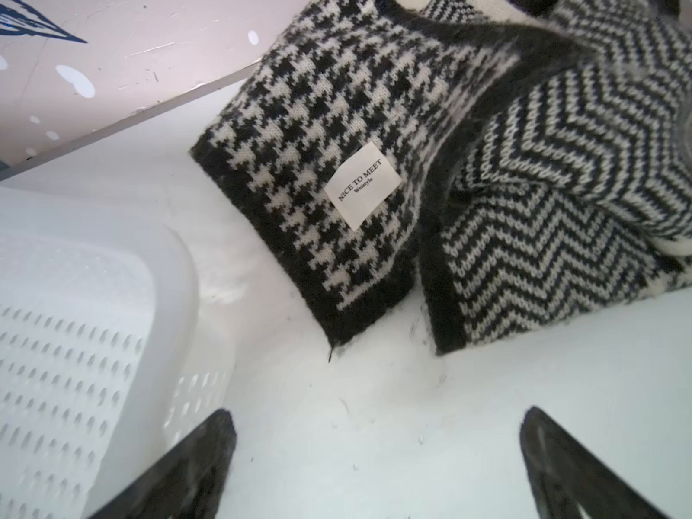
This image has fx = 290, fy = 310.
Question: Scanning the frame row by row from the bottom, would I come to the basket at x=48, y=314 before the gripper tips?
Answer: no

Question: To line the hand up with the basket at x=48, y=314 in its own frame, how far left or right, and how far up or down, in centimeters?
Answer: 23.2 cm to the left / 3.8 cm down

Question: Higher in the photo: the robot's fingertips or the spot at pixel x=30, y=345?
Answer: the spot at pixel x=30, y=345

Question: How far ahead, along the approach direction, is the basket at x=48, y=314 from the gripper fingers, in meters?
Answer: 0.104 m

